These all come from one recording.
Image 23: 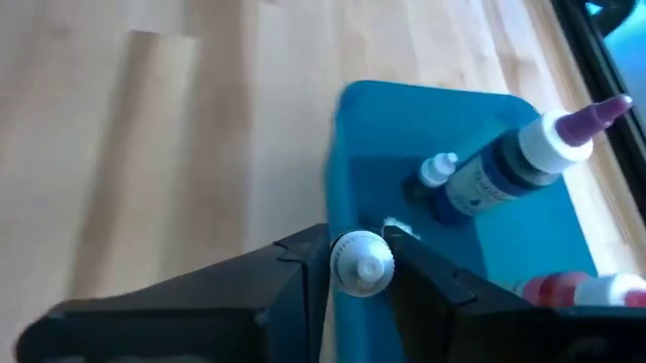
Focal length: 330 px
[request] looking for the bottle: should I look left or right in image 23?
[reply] right
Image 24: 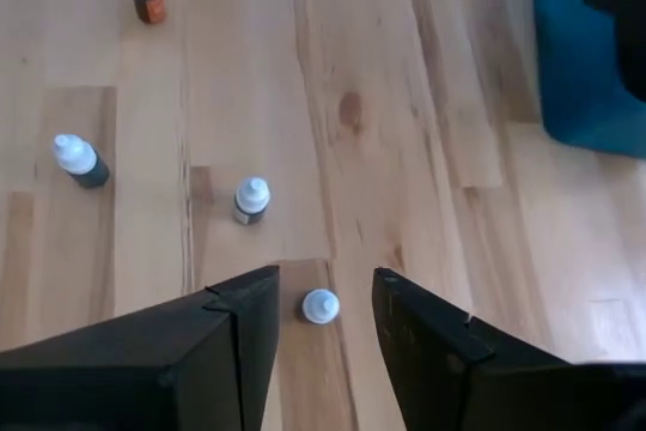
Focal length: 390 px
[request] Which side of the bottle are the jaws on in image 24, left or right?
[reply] right
